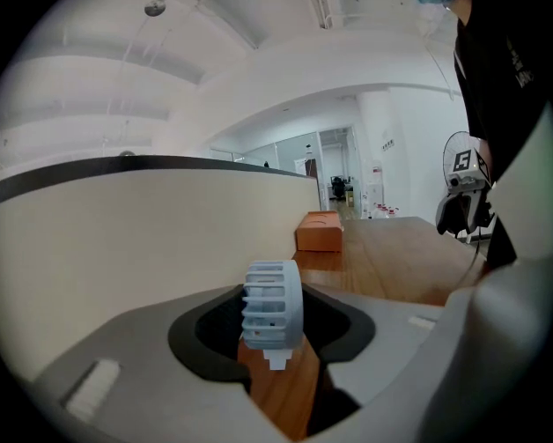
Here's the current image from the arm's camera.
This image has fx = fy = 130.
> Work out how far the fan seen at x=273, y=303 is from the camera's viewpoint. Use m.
I'd say 0.084 m.
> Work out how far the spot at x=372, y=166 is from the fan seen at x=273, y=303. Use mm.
Just about 3436 mm.
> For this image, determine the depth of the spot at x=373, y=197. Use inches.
I'd say 92.2 in.
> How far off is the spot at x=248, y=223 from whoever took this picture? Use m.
I'd estimate 0.222 m.
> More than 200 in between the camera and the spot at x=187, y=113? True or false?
False.
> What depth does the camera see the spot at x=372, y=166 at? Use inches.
Approximately 96.9 in.
